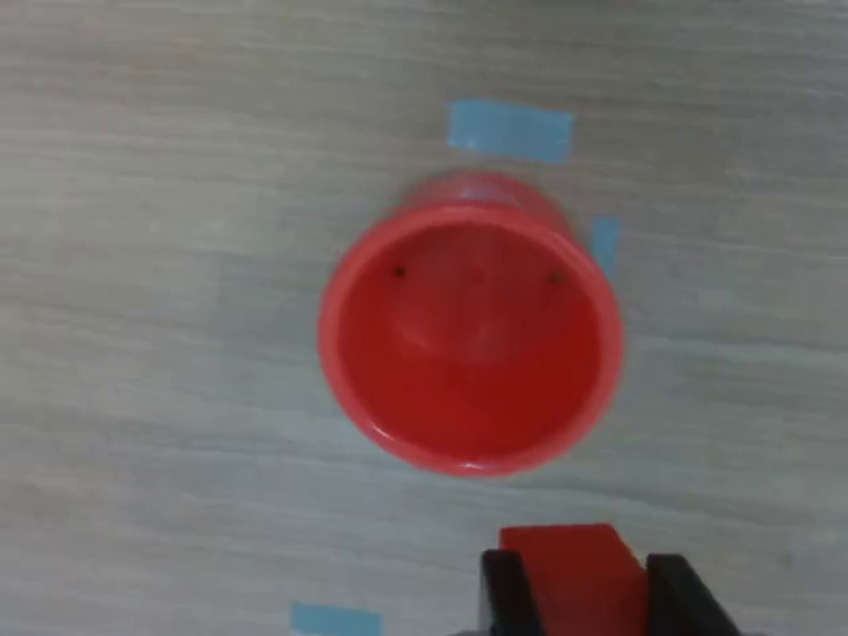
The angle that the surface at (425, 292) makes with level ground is 8 deg.
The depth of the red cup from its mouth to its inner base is 0.07 meters.
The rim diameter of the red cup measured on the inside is 0.09 meters.
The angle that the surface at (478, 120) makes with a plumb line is 90 deg.
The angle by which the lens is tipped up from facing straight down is 26 deg.
